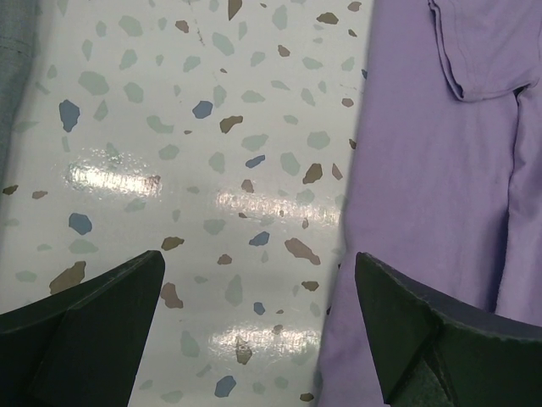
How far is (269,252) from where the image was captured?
9.52 inches

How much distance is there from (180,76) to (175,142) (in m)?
0.050

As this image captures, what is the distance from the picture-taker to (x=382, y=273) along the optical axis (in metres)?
0.115

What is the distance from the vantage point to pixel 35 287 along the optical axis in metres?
0.204

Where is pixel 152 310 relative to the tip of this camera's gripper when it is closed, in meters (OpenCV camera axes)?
(-0.043, 0.018, -0.013)

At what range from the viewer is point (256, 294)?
0.775 feet

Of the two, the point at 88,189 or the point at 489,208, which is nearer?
the point at 88,189

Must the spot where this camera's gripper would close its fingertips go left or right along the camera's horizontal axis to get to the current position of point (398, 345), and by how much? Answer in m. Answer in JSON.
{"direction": "right", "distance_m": 0.045}

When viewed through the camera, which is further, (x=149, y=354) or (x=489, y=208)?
(x=489, y=208)

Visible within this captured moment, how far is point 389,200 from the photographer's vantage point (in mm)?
266

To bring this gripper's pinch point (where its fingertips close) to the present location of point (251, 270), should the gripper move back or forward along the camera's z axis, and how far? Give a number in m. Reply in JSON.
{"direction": "forward", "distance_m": 0.089}

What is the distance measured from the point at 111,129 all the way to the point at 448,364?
23.2 cm

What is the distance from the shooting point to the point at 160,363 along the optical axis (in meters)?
0.216

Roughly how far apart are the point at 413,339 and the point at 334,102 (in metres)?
0.216

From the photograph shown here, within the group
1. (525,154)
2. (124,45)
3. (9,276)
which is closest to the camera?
(9,276)

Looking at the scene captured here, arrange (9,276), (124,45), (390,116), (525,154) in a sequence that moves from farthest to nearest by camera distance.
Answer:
(525,154) → (390,116) → (124,45) → (9,276)

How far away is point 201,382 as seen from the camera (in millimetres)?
221

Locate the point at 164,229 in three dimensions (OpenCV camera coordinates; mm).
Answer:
(-77, 16, 226)

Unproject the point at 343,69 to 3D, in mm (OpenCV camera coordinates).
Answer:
(55, -114, 273)

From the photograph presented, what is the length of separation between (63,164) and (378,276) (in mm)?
209

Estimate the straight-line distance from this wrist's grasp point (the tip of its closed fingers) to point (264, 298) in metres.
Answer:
0.098

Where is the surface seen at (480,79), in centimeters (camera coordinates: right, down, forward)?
(18.3, -11.3, 29.2)

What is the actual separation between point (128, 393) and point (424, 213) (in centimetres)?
24.2

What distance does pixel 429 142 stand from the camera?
280 mm

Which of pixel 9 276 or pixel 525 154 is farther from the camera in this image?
pixel 525 154

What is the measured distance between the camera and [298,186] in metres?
0.252
